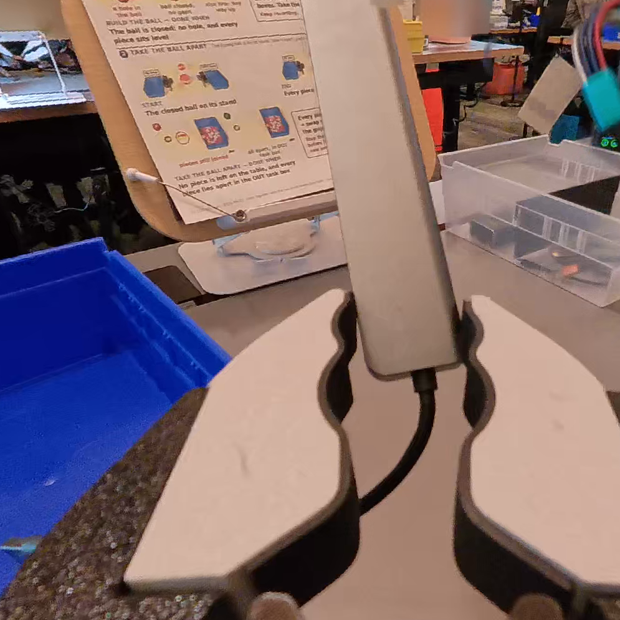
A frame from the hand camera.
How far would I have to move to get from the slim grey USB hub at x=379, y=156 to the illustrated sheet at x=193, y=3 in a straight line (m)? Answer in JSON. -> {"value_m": 0.436}
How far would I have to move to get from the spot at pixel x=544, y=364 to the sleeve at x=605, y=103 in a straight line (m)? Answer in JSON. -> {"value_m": 0.204}
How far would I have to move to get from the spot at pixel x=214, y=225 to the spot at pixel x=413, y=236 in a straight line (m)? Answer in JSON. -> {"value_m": 0.376}
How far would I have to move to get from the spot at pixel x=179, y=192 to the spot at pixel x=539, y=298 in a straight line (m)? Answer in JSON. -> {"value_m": 0.375}
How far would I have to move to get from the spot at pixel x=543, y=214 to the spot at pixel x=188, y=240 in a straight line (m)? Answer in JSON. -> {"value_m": 0.362}
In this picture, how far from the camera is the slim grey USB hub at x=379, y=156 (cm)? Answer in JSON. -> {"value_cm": 14.8}
